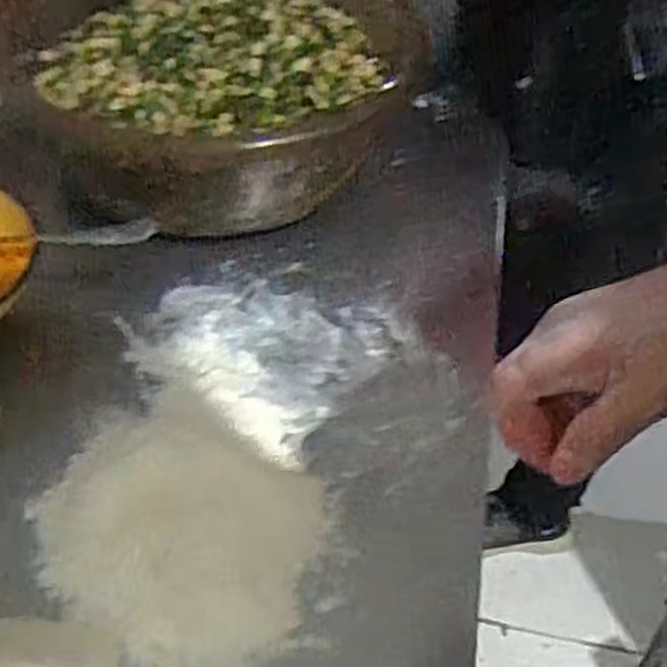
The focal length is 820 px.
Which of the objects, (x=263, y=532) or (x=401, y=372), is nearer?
(x=263, y=532)

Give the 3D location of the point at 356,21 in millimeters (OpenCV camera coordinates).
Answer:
(21, -288, 761)

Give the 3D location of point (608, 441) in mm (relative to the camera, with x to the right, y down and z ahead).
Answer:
(117, 46, 357)

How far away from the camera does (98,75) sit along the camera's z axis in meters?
0.666

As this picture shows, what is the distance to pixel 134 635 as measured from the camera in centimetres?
45.2

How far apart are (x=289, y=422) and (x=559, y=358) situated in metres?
0.249

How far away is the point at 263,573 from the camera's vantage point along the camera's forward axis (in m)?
0.486

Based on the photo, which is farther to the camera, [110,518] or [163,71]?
[163,71]

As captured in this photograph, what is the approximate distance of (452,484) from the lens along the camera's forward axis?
532 mm

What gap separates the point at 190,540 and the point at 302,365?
164 mm

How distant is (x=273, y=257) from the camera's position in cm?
67.5

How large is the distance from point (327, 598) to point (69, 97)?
44.3cm

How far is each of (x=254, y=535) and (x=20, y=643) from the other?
14.4 centimetres

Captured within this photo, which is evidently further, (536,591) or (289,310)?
(536,591)

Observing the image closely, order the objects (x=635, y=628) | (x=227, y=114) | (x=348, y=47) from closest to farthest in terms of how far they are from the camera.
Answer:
1. (x=227, y=114)
2. (x=348, y=47)
3. (x=635, y=628)

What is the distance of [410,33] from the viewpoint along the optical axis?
0.736 m

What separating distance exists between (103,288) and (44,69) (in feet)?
0.678

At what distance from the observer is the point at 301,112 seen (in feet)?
2.157

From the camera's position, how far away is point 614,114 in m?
0.803

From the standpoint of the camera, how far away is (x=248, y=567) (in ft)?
1.597

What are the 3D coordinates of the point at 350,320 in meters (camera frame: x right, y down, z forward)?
(0.013, -0.010, 0.638)

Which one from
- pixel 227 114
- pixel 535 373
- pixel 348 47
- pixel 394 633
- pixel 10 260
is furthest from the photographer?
pixel 348 47

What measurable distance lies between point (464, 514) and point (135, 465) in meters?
0.208
